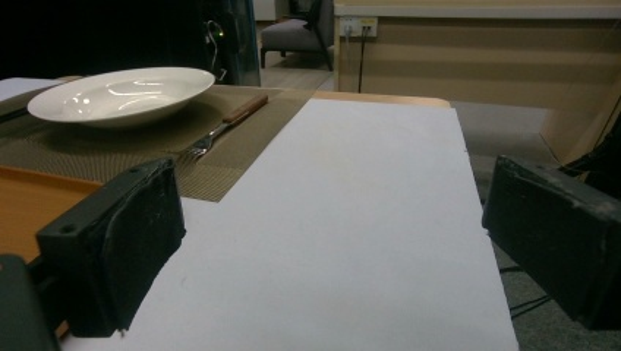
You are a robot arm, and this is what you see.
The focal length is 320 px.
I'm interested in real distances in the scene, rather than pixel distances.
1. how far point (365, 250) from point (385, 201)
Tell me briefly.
Estimated: 5.7 centimeters.
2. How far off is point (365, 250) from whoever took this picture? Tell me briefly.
Depth: 20.5 centimeters.
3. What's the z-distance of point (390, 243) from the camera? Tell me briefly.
About 20.9 centimeters from the camera.
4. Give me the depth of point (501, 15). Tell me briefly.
124.7 centimeters.
